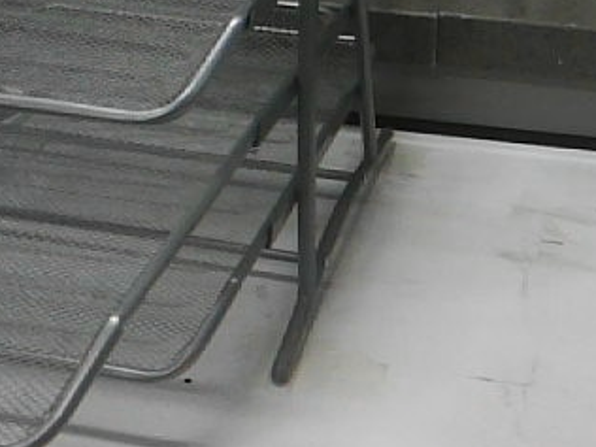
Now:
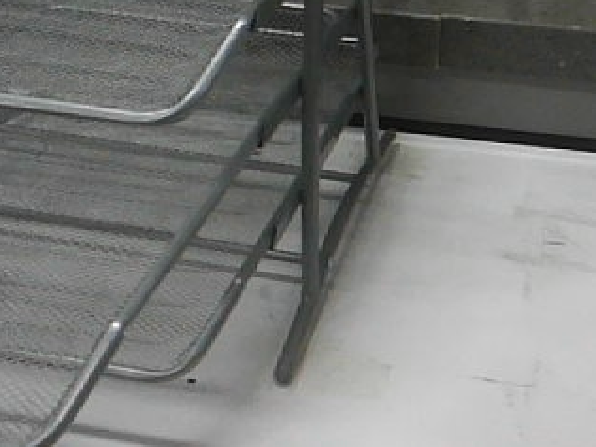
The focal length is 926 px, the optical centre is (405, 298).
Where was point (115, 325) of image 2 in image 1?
[113, 319]
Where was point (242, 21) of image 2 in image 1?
[236, 19]
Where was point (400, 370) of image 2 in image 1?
[398, 369]
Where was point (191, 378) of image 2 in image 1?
[187, 377]
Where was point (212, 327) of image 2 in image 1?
[208, 326]
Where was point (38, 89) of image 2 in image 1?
[32, 88]
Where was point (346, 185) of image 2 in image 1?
[343, 184]
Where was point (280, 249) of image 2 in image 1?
[276, 248]
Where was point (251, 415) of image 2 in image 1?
[248, 415]
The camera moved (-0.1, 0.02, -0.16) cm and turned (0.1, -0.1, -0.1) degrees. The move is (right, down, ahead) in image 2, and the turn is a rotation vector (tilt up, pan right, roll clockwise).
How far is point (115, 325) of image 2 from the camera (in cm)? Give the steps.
Match in image 1: (113, 319)
Lens distortion: small
Without the rotation = (113, 319) rotated by (-0.1, 0.1, 0.1) degrees = (115, 320)
Shift in y = 320 - 325 = -5 px, too small to triangulate
Estimated depth: about 33.9 cm
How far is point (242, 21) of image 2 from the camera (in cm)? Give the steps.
Match in image 1: (236, 19)
Lens distortion: small
Without the rotation = (236, 19) rotated by (-0.1, 0.1, 0.1) degrees = (238, 21)
Shift in x = 238 - 242 = -4 px, too small to triangulate
Estimated depth: about 39.6 cm
